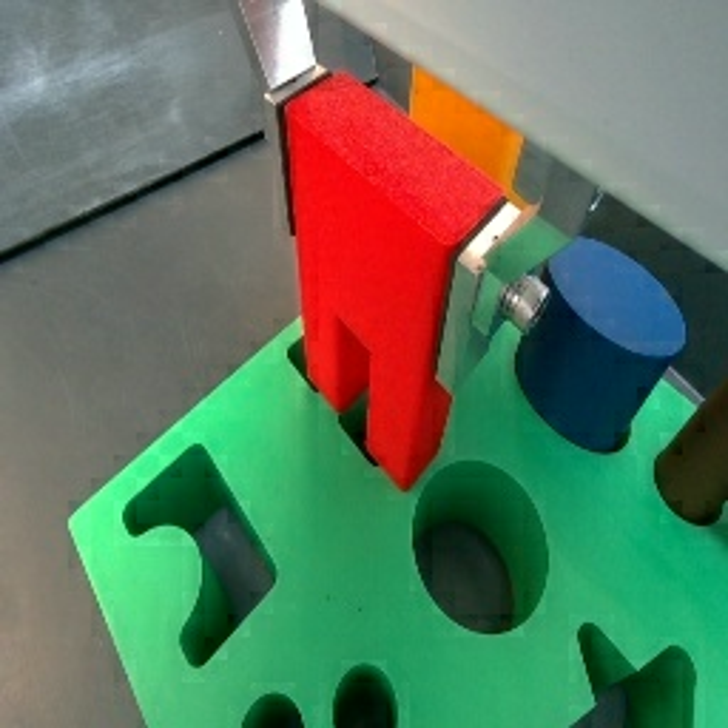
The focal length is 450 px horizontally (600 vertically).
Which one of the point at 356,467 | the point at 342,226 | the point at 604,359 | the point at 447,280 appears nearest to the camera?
the point at 447,280

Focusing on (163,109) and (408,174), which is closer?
(408,174)

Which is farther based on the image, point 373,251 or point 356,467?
point 356,467

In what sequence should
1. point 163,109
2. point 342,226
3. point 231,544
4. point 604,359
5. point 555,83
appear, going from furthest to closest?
point 163,109
point 231,544
point 604,359
point 342,226
point 555,83

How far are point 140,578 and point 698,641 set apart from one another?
205 mm

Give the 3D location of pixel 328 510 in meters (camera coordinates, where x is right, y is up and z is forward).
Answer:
(-0.011, -0.045, 0.181)

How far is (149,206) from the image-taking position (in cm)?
35.1

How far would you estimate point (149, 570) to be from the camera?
171mm

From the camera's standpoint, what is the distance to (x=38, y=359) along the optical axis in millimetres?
282

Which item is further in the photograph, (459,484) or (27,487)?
(27,487)

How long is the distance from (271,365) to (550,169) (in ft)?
0.501

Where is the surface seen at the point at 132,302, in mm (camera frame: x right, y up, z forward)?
(-154, 32, 304)

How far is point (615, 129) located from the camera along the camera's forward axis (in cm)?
6.3

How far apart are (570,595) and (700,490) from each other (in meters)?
0.059

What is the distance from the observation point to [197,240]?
33.1 centimetres

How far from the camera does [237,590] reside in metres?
0.214

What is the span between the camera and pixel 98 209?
341 millimetres

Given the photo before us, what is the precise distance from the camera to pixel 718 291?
239mm

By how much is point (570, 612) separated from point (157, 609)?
0.500 ft

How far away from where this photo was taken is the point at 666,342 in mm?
155

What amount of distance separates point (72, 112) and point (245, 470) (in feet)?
0.927

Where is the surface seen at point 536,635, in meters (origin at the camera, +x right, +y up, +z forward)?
(0.065, -0.073, 0.158)

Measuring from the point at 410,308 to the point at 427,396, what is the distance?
29 mm
